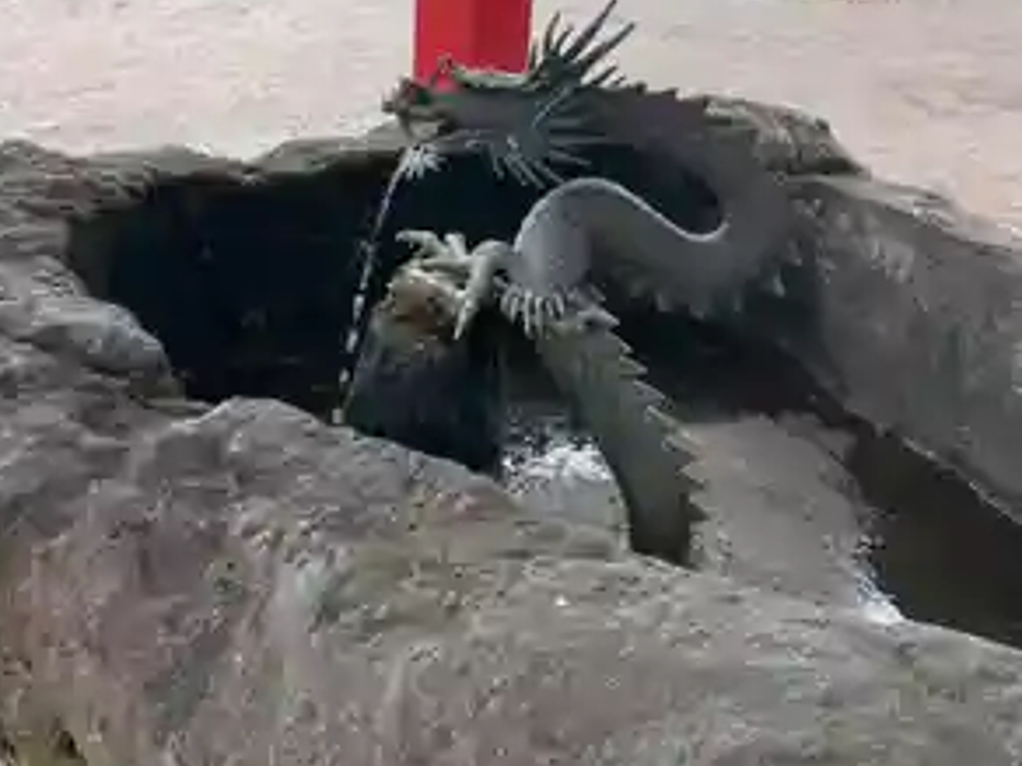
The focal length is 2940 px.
Question: Give the 3D distance separating the bronze dragon statue at pixel (596, 236) and the dragon head at pixel (516, 106). Measure in metres.
Answer: 0.26 m

Question: Depth reading at the dragon tail at pixel (628, 431), in metres?
Answer: 2.91 m

Question: Let me check the distance from the dragon tail at pixel (628, 431) to pixel (852, 365). Measure in metres.
Answer: 0.57 m

Question: From the camera, how far is the dragon head at pixel (516, 106), in metres?
Answer: 3.31 m

Question: Work out whether the bronze dragon statue at pixel (596, 236) or pixel (880, 680) is the more distant one.
Answer: the bronze dragon statue at pixel (596, 236)

Question: Please report the distance between the lens and pixel (488, 96). Measure in metres.
Answer: 3.31 m

Question: What's the depth of pixel (852, 365) in this frame, in metres?
Answer: 3.40 m

Question: Guess how far pixel (845, 201) is from the lens. Measure in metres.
Answer: 3.40 m

